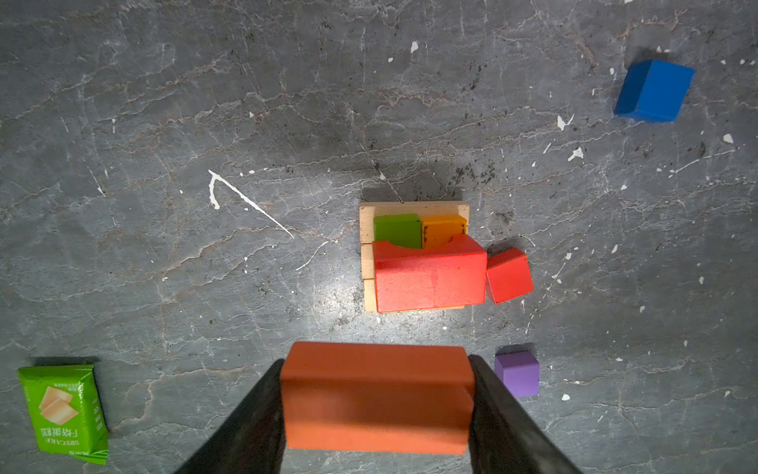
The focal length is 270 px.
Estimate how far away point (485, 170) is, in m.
0.188
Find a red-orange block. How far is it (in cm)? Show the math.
Location: (424, 279)
Endpoints: (374, 277), (486, 268)
Size in the image = √((486 - 374)² + (277 - 268)²) = 112 px
Real size ≈ 5.9 cm
Distance from the camera = focal length × real size / size in the image = 270 × 5.9 / 112 = 14.2 cm
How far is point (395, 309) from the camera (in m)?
0.145
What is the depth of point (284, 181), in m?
0.184
